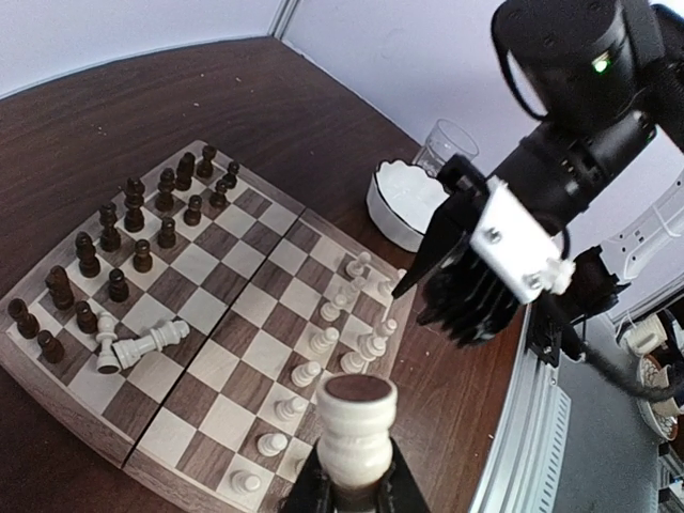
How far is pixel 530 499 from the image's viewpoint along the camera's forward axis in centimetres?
31.2

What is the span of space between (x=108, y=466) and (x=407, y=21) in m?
0.77

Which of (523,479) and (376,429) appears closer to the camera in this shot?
(376,429)

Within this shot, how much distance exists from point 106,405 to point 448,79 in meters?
0.69

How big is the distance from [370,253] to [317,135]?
22.8 cm

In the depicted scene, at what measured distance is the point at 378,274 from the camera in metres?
0.36

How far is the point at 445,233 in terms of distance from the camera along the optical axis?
0.20 m

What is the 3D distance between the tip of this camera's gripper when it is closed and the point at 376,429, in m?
0.03

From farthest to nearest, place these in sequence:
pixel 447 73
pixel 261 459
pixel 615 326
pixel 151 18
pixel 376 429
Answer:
pixel 615 326, pixel 447 73, pixel 151 18, pixel 261 459, pixel 376 429

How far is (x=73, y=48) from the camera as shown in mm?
332

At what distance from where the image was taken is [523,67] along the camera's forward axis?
0.12 metres

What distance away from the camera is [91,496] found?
16.0 centimetres

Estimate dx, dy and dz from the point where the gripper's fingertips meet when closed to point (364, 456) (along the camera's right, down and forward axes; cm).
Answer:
(0.2, -1.4, -2.5)

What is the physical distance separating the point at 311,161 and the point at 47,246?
0.33 metres

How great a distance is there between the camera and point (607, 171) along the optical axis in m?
0.16

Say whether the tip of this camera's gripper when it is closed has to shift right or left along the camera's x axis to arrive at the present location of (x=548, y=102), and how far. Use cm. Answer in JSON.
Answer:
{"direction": "right", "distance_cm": 8.5}

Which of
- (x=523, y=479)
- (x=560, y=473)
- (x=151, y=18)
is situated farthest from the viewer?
(x=151, y=18)

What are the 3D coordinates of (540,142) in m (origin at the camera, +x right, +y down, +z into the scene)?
(0.107, -0.070, 0.177)

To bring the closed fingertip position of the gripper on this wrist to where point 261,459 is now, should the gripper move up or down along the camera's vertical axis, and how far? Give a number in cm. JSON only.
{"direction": "down", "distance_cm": 7.6}

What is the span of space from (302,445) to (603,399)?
0.54 m

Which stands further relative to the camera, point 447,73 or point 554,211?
point 447,73

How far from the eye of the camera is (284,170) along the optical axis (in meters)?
0.42

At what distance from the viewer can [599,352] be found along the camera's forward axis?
1.830ft

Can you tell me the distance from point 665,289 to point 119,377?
0.90m

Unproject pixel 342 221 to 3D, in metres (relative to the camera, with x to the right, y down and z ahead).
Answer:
(-0.011, -0.052, 0.418)

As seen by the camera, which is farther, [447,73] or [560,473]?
[447,73]

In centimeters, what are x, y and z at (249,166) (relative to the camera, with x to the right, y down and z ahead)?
(-11.9, -11.7, 39.8)
